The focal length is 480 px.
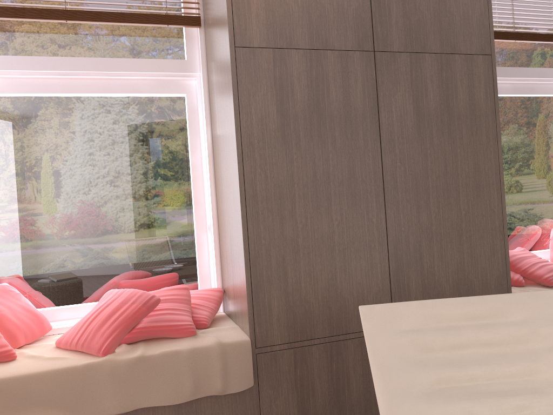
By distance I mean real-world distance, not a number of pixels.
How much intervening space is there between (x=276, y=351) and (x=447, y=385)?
87 centimetres

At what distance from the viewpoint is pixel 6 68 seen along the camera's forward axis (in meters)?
2.40

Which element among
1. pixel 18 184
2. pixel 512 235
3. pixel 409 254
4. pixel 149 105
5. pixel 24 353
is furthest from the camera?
pixel 512 235

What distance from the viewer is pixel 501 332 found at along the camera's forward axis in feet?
4.86

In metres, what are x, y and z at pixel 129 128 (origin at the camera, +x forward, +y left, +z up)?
(2.64, 0.81, 0.44)

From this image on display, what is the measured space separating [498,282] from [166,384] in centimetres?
170

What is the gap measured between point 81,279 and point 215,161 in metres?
0.95

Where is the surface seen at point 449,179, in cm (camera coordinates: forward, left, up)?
(239, -87, 14)

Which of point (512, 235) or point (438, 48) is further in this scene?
point (512, 235)

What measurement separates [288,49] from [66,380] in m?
1.66

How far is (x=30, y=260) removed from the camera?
8.16 feet

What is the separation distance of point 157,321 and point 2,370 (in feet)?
2.00

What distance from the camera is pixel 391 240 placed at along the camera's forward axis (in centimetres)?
229

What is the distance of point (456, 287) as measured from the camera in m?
2.39

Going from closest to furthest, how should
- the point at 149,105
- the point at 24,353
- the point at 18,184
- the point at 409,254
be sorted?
the point at 24,353 < the point at 409,254 < the point at 18,184 < the point at 149,105

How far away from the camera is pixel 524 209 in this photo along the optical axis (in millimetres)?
3418

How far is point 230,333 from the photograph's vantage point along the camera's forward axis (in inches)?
85.9

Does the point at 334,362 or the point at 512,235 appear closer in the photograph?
the point at 334,362

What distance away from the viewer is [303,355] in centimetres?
215

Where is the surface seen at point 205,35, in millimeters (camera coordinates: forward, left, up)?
(2639, 391, 945)

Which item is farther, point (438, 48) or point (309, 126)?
point (438, 48)

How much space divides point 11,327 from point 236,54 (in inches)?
61.5

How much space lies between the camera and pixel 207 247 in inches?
108
